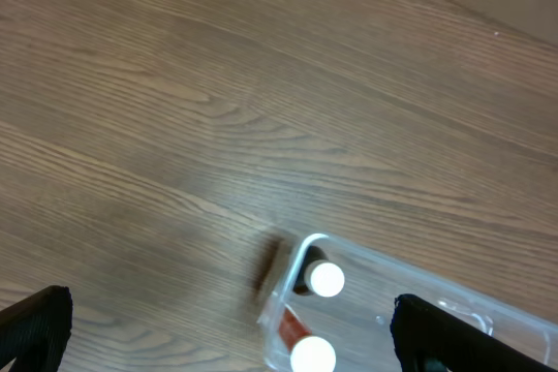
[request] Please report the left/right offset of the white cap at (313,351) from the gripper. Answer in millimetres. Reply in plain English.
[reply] I need to move sideways to line up with the white cap at (313,351), and the move is 66mm right.
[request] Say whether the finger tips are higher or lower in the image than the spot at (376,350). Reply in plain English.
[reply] The finger tips are higher in the image.
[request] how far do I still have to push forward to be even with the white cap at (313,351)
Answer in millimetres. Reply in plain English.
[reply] Ignoring sideways offset, the white cap at (313,351) is ahead of the fingertips along the gripper's axis by 110mm.
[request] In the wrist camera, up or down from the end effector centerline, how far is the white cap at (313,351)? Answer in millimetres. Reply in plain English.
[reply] To bring the jaws onto the white cap at (313,351) vertically in the wrist view, the gripper should travel 162mm down.
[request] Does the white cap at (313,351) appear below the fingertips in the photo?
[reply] Yes.
